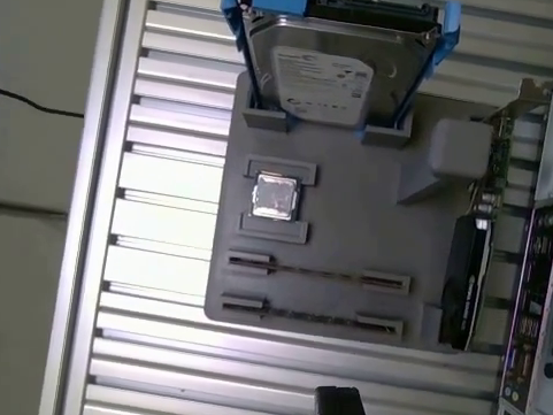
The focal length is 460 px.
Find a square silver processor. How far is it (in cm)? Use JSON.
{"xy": [275, 192], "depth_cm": 35.8}
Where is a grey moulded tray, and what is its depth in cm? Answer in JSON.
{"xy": [348, 267], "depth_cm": 37.0}
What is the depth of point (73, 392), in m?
0.38
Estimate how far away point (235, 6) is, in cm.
21.8
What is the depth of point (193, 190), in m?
0.38
